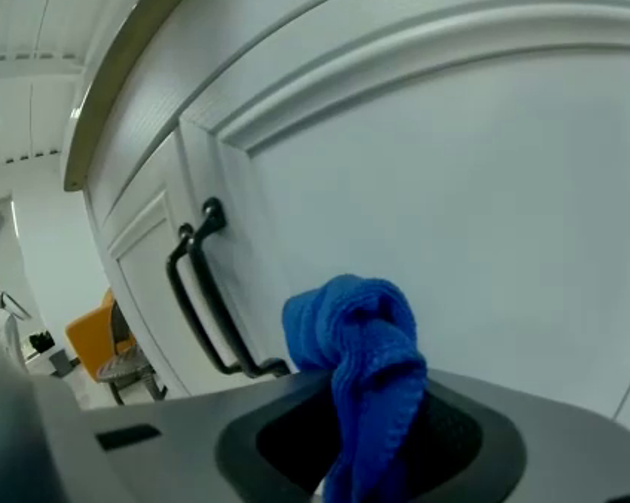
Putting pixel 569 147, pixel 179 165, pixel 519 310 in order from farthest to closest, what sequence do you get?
1. pixel 179 165
2. pixel 519 310
3. pixel 569 147

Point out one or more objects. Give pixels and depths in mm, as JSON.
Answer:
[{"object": "white cabinet doors", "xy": [492, 181], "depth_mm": 64}]

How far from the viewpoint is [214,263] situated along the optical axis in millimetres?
156

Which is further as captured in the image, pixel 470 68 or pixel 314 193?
pixel 314 193

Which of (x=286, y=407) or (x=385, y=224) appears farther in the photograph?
(x=385, y=224)

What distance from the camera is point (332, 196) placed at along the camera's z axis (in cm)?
9.9

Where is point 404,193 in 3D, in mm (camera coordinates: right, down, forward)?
(35, -24, 83)

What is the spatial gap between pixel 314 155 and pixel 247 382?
20.7cm

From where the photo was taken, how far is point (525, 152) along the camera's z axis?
5.4cm

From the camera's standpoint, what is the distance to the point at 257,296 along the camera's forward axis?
0.473 ft

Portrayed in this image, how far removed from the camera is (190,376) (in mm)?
286

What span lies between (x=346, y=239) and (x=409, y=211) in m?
0.031

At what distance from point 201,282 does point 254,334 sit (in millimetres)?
59

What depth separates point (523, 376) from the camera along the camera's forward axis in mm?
76

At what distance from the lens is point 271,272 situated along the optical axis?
13.2 centimetres

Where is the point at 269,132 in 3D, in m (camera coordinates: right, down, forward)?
(-0.024, -0.057, 0.104)

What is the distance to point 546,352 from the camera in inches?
2.63

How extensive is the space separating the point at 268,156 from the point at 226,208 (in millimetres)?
42
